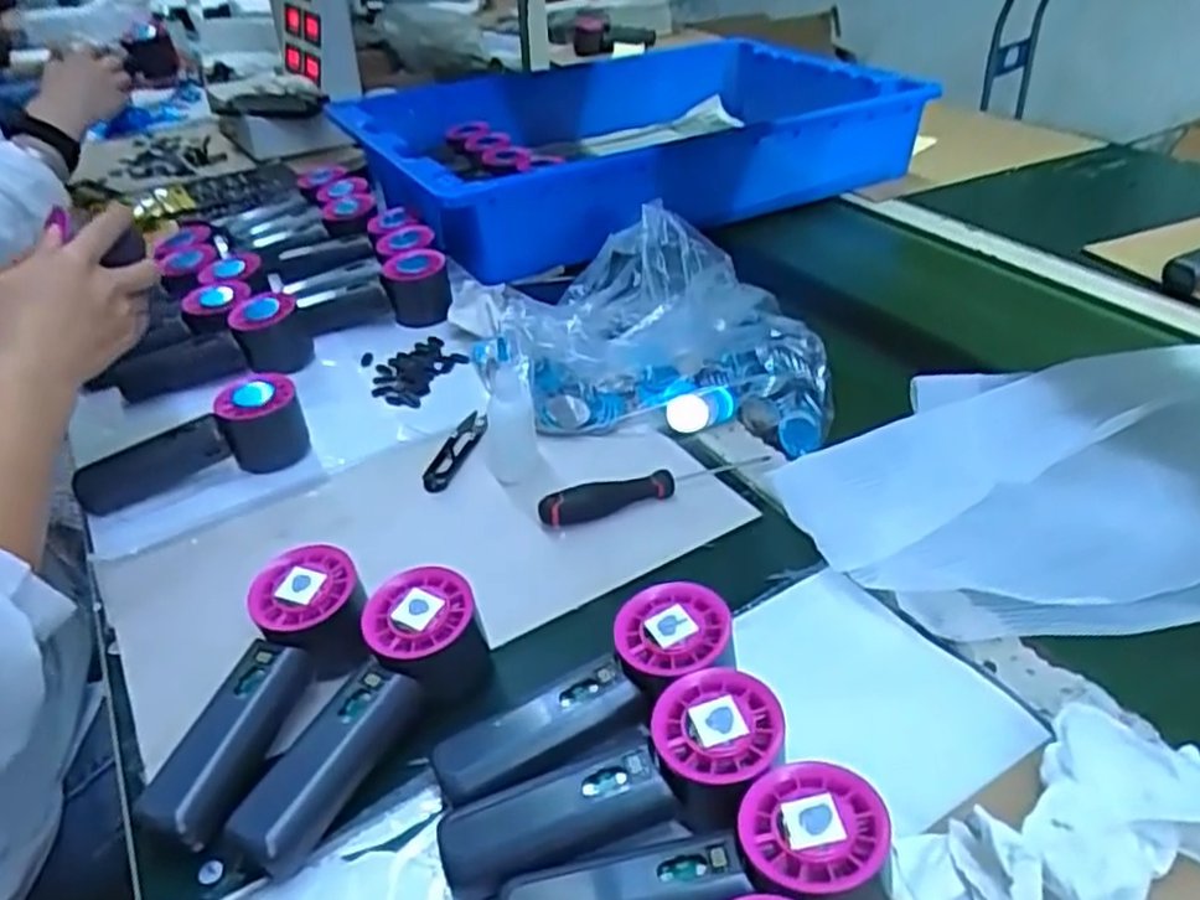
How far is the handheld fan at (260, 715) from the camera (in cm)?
44.7
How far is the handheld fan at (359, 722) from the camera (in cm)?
43.1
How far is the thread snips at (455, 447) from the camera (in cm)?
63.9
